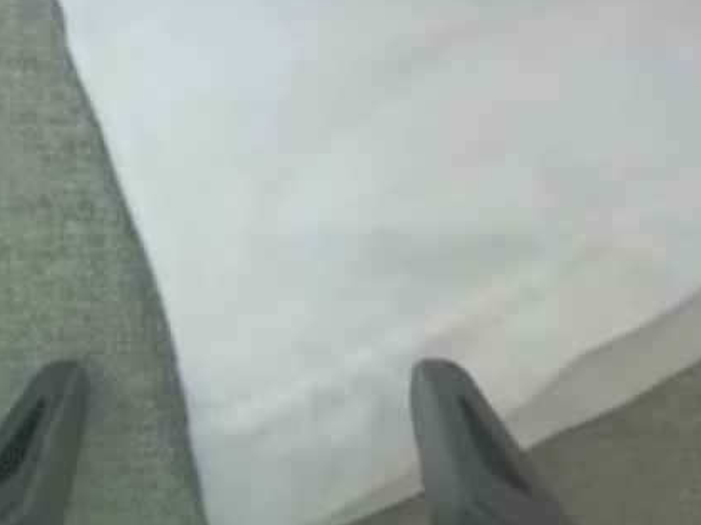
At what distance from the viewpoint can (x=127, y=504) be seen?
100 mm

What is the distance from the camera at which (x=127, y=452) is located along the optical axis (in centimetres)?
10.3

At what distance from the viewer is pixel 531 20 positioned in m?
0.136

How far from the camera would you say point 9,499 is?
76mm

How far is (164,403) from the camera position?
10.8 cm

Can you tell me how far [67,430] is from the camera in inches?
3.54
